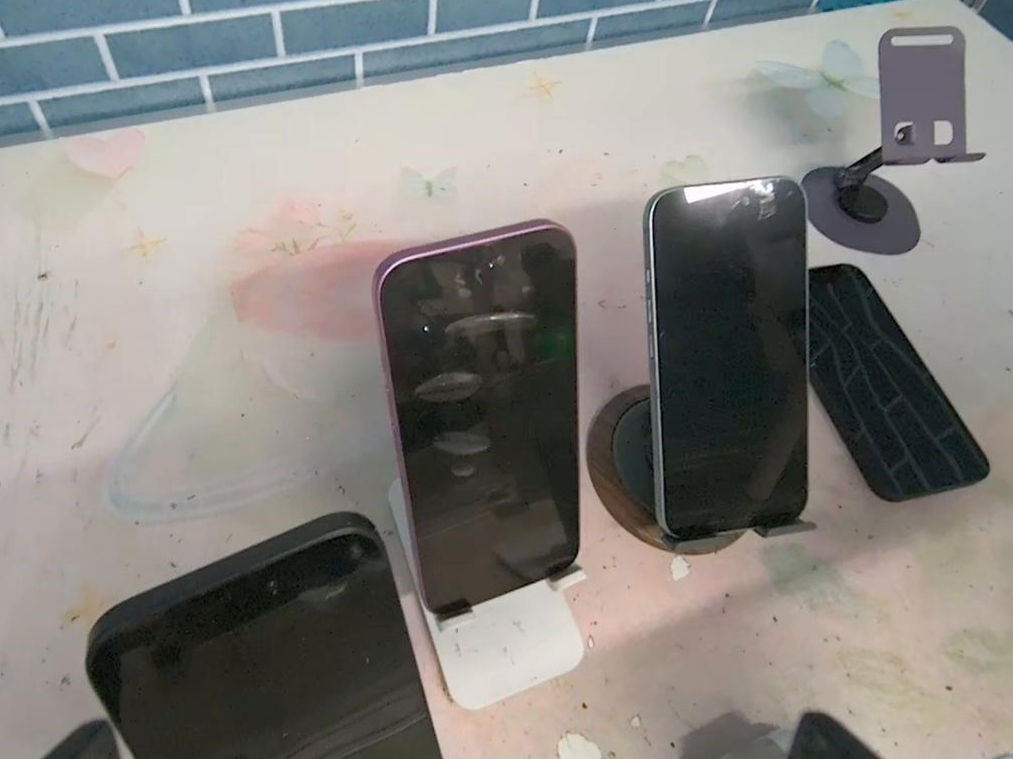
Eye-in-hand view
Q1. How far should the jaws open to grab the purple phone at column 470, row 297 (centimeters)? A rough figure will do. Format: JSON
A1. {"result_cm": 7}

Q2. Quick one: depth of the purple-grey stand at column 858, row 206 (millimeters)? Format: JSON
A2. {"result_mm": 482}

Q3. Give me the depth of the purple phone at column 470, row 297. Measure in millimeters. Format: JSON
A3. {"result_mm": 223}

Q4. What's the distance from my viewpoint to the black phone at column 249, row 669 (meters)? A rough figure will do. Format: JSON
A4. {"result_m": 0.17}

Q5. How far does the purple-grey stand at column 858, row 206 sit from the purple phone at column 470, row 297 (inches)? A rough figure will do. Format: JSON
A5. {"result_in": 15}

